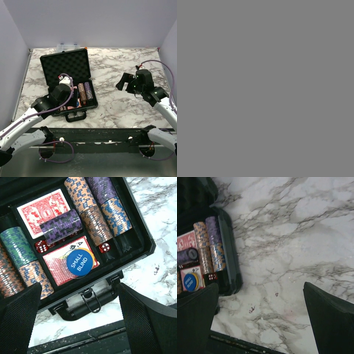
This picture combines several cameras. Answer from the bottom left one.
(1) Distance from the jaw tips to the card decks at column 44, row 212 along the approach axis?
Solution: Looks like 176 mm.
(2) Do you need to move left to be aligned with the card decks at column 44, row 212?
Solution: Yep.
